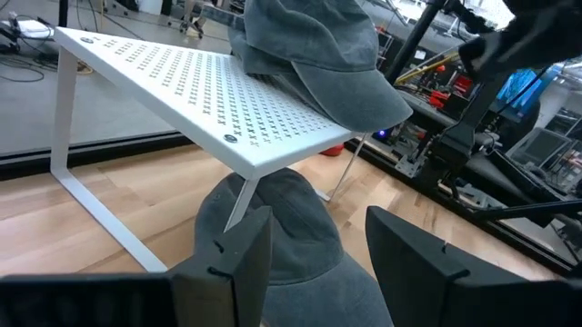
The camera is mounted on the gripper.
the spot at pixel 131,262 z distance from camera: 25.1 centimeters
the spot at pixel 165,215 z distance from camera: 31.0 centimeters
the spot at pixel 202,53 z distance from camera: 35.2 centimeters
the spot at pixel 94,228 z distance from camera: 26.5 centimeters
the spot at pixel 474,121 z distance from camera: 64.5 centimeters
the spot at pixel 385,161 z distance from camera: 68.0 centimeters
